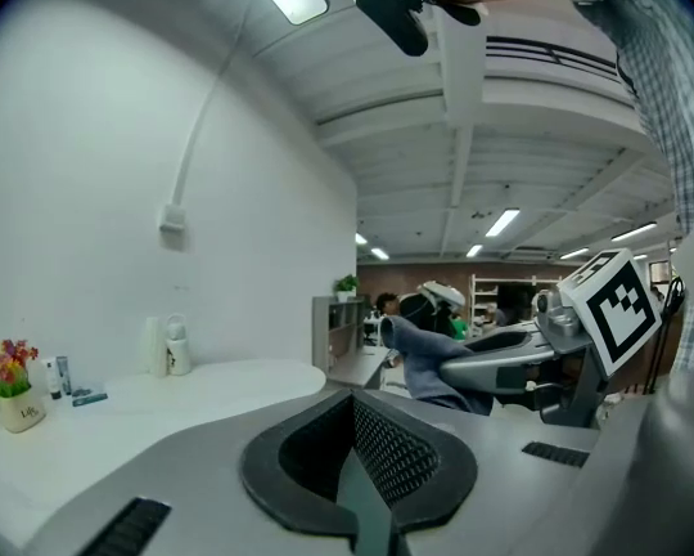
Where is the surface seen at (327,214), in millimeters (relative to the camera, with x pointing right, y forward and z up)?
(-182, 1761, 589)

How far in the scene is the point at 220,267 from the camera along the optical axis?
32.25 inches

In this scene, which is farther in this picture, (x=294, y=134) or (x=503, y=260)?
(x=503, y=260)

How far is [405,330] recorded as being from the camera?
17.4 centimetres

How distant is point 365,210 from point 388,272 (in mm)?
2245

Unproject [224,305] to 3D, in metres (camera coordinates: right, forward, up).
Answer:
(-0.583, 0.827, -0.123)

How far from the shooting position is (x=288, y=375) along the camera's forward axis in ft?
2.153

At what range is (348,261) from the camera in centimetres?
221.1

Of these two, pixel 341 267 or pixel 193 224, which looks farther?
pixel 341 267

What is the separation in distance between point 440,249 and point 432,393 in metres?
5.340

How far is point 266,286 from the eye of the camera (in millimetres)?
1087

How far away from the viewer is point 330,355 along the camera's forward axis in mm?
1494

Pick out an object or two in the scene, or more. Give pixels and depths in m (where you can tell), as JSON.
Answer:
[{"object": "cloth", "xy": [426, 353], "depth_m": 0.166}, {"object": "table", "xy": [149, 411]}]

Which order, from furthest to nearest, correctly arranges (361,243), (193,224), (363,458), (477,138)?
(361,243)
(477,138)
(193,224)
(363,458)

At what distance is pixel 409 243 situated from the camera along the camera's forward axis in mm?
4583

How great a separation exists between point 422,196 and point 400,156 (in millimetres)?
974

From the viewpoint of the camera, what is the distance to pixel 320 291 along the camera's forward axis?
163.4cm

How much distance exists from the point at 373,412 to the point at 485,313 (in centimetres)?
625.1
